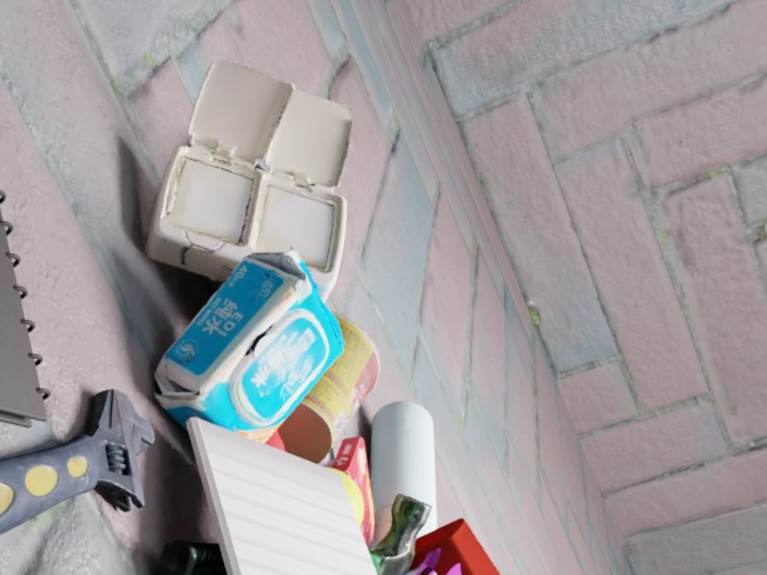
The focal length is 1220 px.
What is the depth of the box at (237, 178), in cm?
90.6
